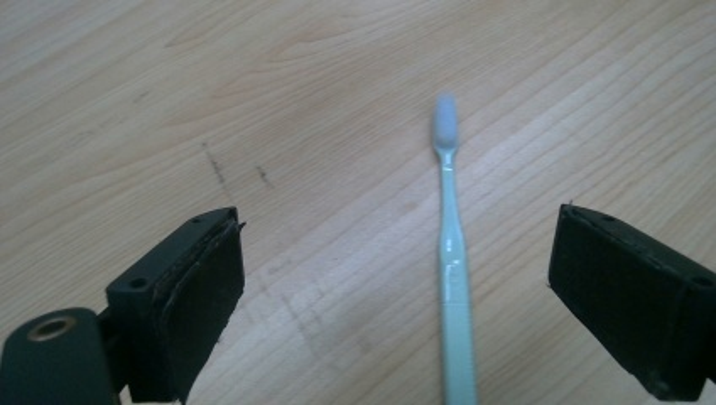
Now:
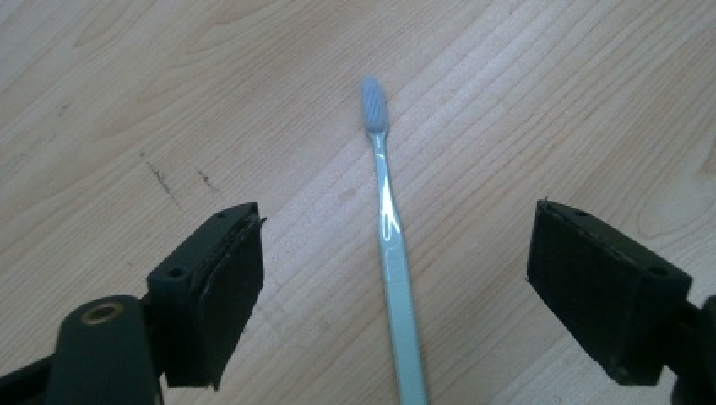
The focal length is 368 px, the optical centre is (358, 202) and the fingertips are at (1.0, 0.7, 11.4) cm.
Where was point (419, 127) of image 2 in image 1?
[488, 150]
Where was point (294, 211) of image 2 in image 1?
[349, 217]
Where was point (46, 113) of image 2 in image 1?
[123, 99]
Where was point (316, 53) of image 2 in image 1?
[392, 74]
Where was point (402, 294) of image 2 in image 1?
[461, 318]
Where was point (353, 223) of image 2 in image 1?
[411, 237]
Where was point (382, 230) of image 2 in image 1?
[443, 246]
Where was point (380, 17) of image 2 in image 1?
[456, 51]
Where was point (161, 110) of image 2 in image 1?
[232, 107]
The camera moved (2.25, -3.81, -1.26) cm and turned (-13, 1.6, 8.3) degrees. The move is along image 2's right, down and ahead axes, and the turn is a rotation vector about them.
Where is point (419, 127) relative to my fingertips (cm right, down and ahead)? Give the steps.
Match in image 1: (488, 150)
Lens distortion: small
With the camera's turn undone = (488, 150) rotated by (13, -1.6, -8.3) degrees = (469, 43)
Shift in y = 43 - 127 = -84 px
Pixels from centre = 43 - 202 = -159 px
Depth = (focal length × move down - pixels from centre × move ahead) / shift = (368 × (-3.81) - (-159) × (-1.26)) / (-84) = (-1402.08 - 200.34) / (-84) = -1602.42 / (-84) = 19.1 cm
Right of the camera = (x - centre x) × depth / focal length = (419 - 358) × 19.1 / 368 = 3.2 cm
Down from the camera = (y - centre y) × depth / focal length = (127 - 202) × 19.1 / 368 = -3.9 cm
From the fingertips = (right, down, depth) - fingertips = (3.2, -3.9, 19.1) - (1.0, 0.7, 11.4) = (2.2, -4.6, 7.7) cm
Would the fingertips close on that exact spot? no
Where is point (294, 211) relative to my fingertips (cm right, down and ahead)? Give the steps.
Match in image 1: (349, 217)
Lens distortion: small
With the camera's turn undone = (349, 217) rotated by (13, -1.6, -8.3) degrees = (335, 135)
Shift in y = 135 - 211 = -76 px
Pixels from centre = 135 - 202 = -67 px
Depth = (focal length × move down - pixels from centre × move ahead) / shift = (368 × (-3.81) - (-67) × (-1.26)) / (-76) = (-1402.08 - 84.42) / (-76) = -1486.5 / (-76) = 19.6 cm
Right of the camera = (x - centre x) × depth / focal length = (294 - 358) × 19.6 / 368 = -3.4 cm
Down from the camera = (y - centre y) × depth / focal length = (211 - 202) × 19.6 / 368 = 0.5 cm
From the fingertips = (right, down, depth) - fingertips = (-3.4, 0.5, 19.6) - (1.0, 0.7, 11.4) = (-4.4, -0.2, 8.2) cm
Would the fingertips close on that exact spot? no
